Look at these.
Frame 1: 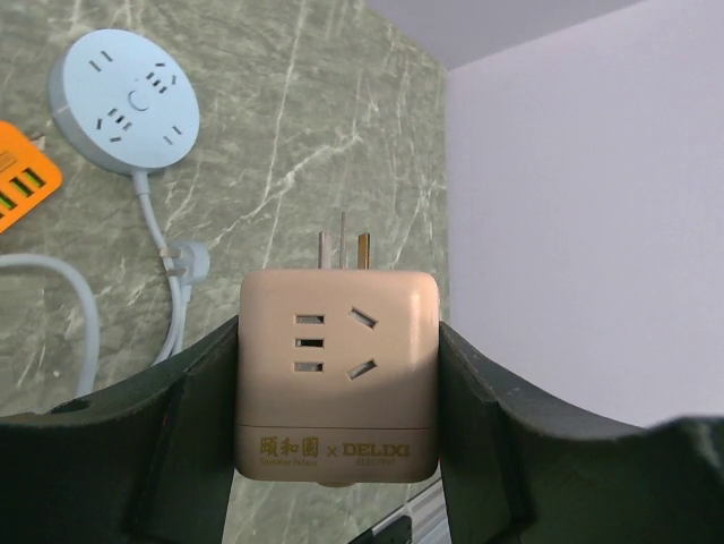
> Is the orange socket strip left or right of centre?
left
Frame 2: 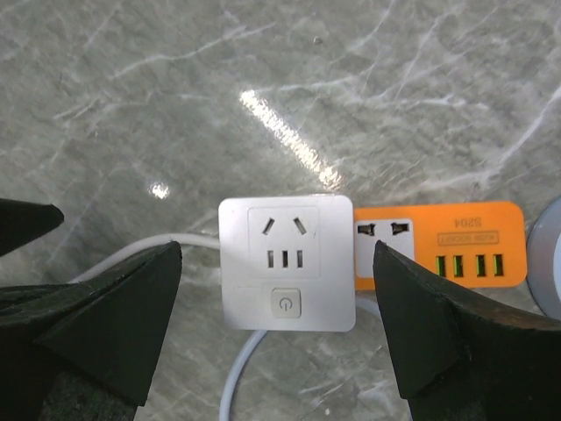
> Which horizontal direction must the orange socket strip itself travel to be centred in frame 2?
left
